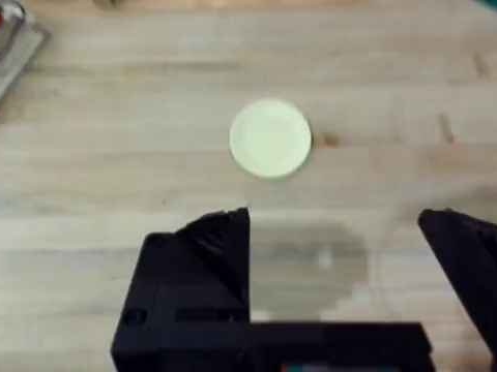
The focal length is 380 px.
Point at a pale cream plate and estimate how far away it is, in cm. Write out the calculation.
Position in the image: (269, 138)
Edge pixels: (241, 109), (300, 167)
Span in pixels = √((300 − 241)² + (167 − 109)²) = 83 px
Physical span ≈ 12.1 cm
Distance from the camera = focal length × physical span / span in pixels = 380 × 12.1 / 83 = 55.4 cm
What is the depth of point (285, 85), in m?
0.555
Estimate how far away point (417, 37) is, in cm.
56.3
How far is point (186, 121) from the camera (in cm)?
54.9
